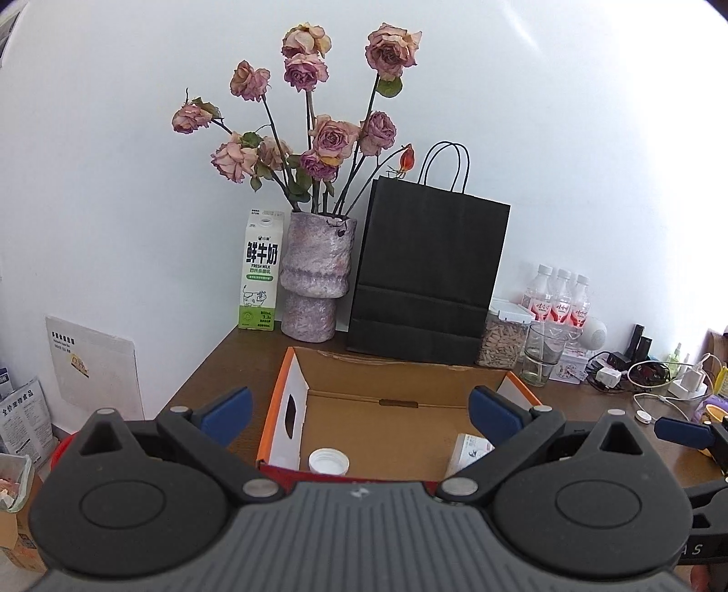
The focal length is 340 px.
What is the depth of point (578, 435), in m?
0.080
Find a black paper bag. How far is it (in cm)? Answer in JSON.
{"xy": [433, 245], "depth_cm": 61.3}
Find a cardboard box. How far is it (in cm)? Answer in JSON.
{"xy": [398, 418], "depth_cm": 45.8}
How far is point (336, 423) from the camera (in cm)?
42.3
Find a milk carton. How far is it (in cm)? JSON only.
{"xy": [264, 233], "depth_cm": 61.8}
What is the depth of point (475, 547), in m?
0.042
